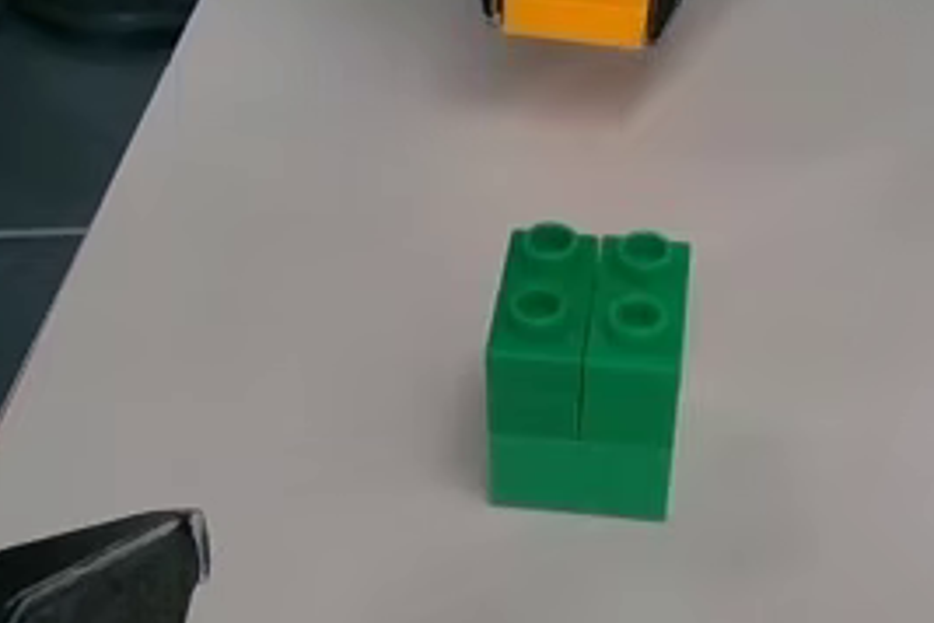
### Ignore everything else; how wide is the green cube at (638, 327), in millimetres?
around 14 millimetres

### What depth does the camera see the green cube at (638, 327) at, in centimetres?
around 20.7 centimetres

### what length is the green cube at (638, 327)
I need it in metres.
around 0.034 metres

